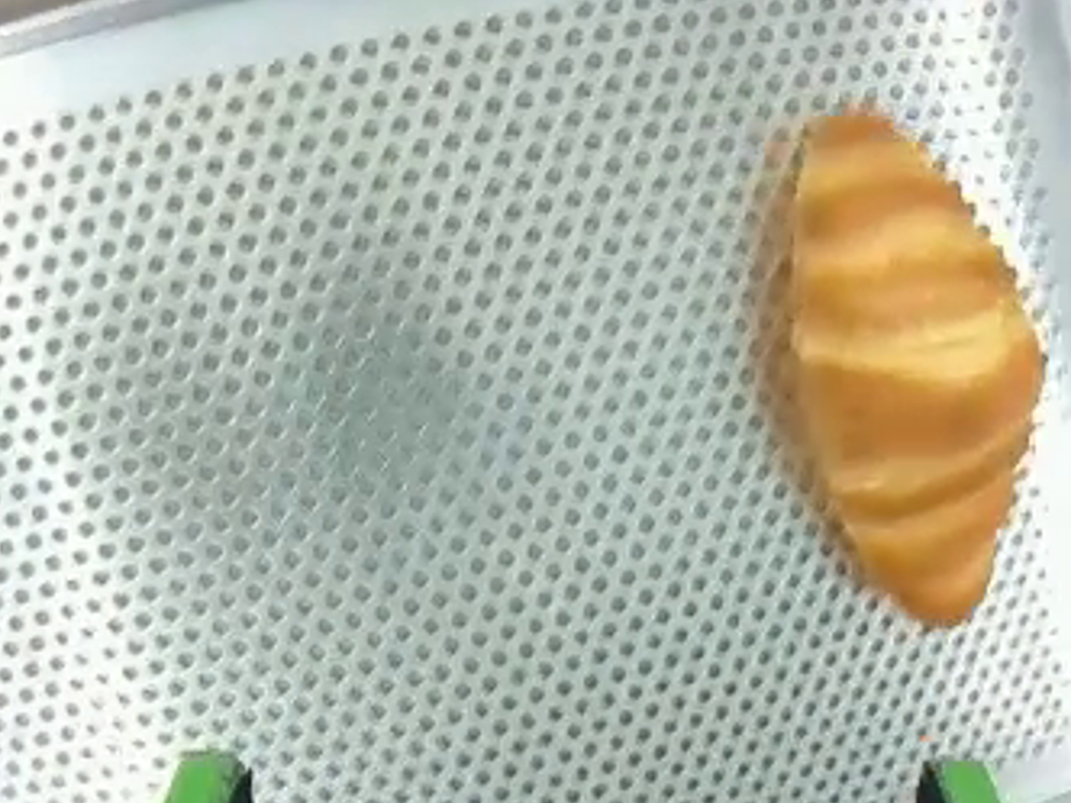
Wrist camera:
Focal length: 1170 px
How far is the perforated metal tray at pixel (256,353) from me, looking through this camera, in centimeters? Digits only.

29.6

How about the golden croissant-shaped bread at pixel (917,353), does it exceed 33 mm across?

yes

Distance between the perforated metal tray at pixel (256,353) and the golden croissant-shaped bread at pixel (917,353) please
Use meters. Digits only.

0.169

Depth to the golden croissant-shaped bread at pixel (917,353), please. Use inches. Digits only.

11.1

